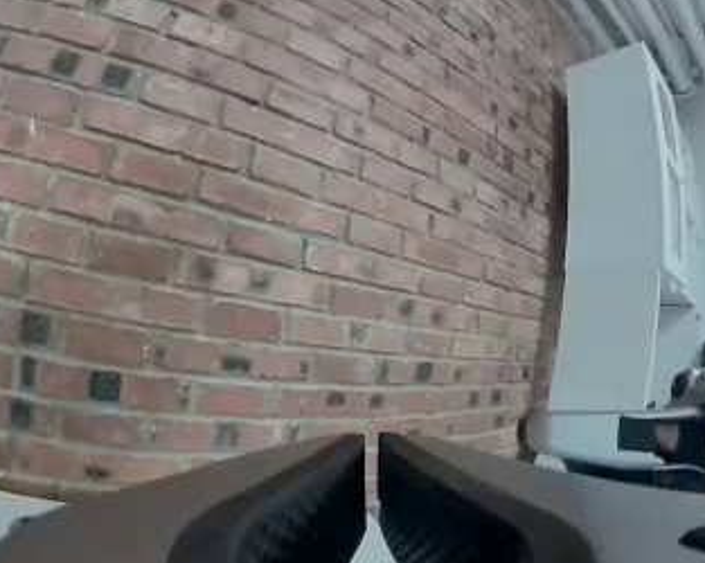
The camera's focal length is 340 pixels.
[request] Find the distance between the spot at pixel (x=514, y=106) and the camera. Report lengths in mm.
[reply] ~845 millimeters
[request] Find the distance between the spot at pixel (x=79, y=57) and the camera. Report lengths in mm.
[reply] ~364 millimeters
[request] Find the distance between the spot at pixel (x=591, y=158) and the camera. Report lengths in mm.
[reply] ~819 millimeters
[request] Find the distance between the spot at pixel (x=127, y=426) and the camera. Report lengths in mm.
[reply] ~419 millimeters
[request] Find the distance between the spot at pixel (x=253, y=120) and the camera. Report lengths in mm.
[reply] ~499 millimeters
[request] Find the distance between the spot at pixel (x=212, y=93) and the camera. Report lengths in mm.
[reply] ~466 millimeters
